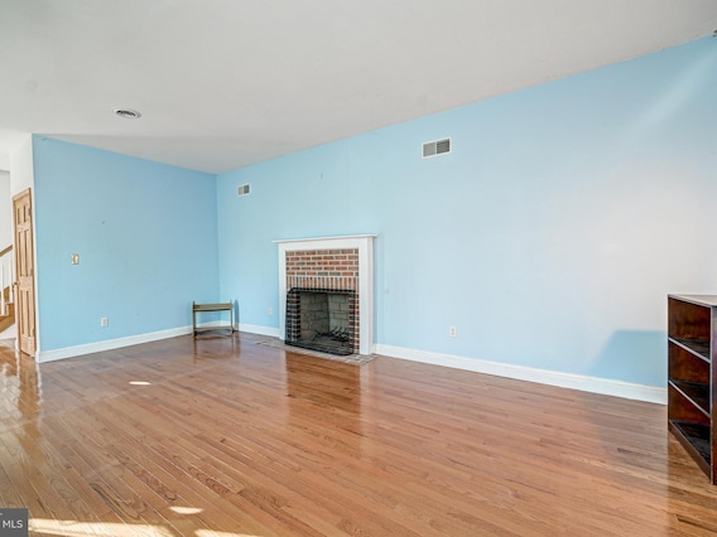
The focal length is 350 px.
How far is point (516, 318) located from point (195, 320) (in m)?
4.55

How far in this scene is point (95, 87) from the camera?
9.55ft

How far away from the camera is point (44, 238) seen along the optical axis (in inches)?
160

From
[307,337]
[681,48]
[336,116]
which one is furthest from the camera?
[307,337]

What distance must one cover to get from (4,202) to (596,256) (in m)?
9.19

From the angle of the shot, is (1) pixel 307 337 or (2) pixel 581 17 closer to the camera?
(2) pixel 581 17

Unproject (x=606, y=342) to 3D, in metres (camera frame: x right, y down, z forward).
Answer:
(2.04, 0.61, 2.97)

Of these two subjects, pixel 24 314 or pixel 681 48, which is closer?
pixel 681 48

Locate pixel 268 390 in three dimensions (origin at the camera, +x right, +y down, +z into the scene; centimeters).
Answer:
(-82, 110, 311)

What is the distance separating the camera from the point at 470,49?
8.66 feet

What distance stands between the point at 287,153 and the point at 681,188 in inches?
169

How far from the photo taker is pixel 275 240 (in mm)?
5256

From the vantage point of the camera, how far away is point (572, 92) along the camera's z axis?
307cm

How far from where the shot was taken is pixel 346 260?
4396 mm

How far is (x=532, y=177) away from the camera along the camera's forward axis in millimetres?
3269

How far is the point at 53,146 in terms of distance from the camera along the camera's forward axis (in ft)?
13.4

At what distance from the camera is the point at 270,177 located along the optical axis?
5.32 metres

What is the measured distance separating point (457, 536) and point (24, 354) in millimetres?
5512

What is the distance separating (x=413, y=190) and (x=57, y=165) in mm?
4336

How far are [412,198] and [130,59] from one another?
9.24 ft

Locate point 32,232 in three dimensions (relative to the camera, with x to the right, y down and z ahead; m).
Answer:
(-3.91, -0.43, 4.01)

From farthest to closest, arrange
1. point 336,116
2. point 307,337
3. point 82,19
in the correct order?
point 307,337 > point 336,116 > point 82,19

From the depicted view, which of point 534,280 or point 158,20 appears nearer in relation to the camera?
point 158,20
